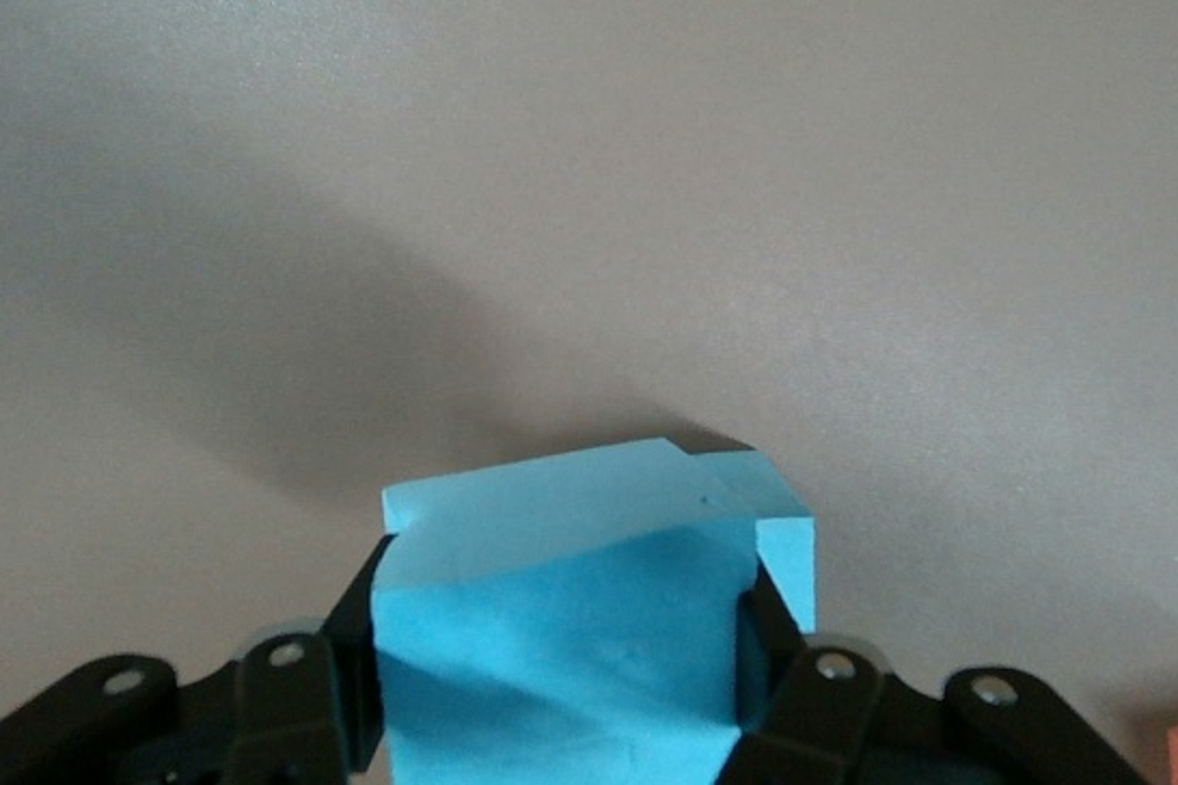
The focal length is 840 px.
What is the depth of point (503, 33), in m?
0.261
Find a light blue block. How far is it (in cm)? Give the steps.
Location: (557, 594)
Edge pixels: (374, 618), (734, 618)
Size in pixels = 734 − 374 = 360 px
True size ≈ 5.4 cm
Distance = focal length × true size ÷ size in pixels = 840 × 5.4 ÷ 360 = 12.6 cm
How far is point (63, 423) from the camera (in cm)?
25.8
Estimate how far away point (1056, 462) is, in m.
0.298
